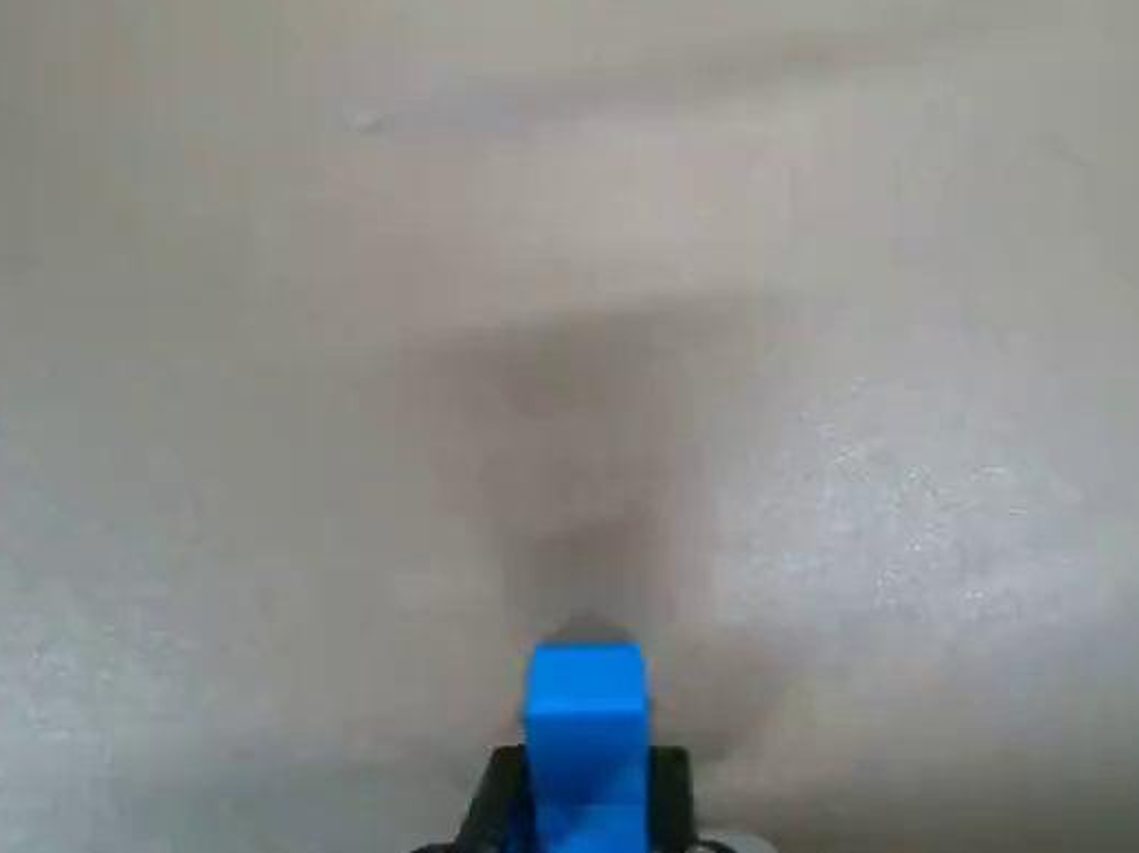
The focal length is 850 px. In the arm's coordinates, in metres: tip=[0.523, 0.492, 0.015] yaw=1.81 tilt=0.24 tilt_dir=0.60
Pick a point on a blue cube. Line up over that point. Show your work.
Blue cube: at (591, 757)
Spot straight below the gripper: (597, 783)
Error right in the image ≈ -0.002 m
Error up in the image ≈ 0.015 m
Image right, in the arm's axes = (cos(yaw), sin(yaw)) = (cos(1.81), sin(1.81)) = (-0.237, 0.972)
Image up, in the arm's axes = (-sin(yaw), cos(yaw)) = (-0.972, -0.237)
Move = error right · image right + error up · image up = -0.002 · (-0.237, 0.972) + 0.015 · (-0.972, -0.237) = (-0.014, -0.005) m
New position = tip + move = (0.523, 0.492) + (-0.014, -0.005) = (0.509, 0.487) m
Distance to move = √((-0.014)² + (-0.005)²) = 0.015 m
Lined up already (within 0.02 m)? 0.015 < 0.02, so yes
